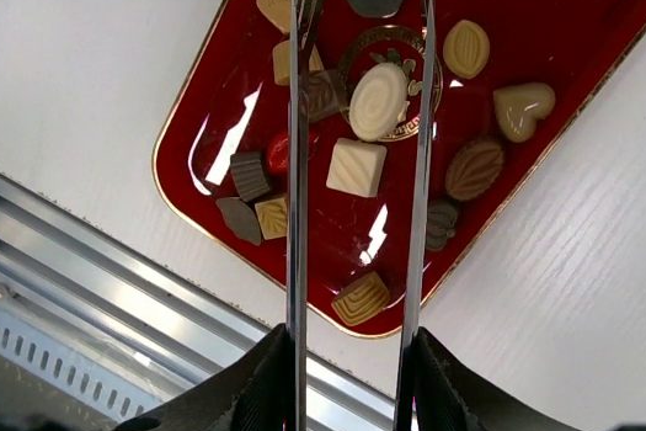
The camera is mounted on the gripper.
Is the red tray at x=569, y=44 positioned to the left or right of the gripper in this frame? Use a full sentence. The red tray at x=569, y=44 lies to the gripper's right.
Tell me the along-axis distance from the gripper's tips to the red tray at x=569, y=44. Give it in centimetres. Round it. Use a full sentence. Moving straight along its axis, the tool tip reaches the level of the red tray at x=569, y=44 after 14 centimetres.
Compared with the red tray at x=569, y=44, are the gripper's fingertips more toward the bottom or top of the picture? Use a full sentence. The gripper's fingertips are nearer the bottom of the picture than the red tray at x=569, y=44.
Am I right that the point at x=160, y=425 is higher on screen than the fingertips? No.
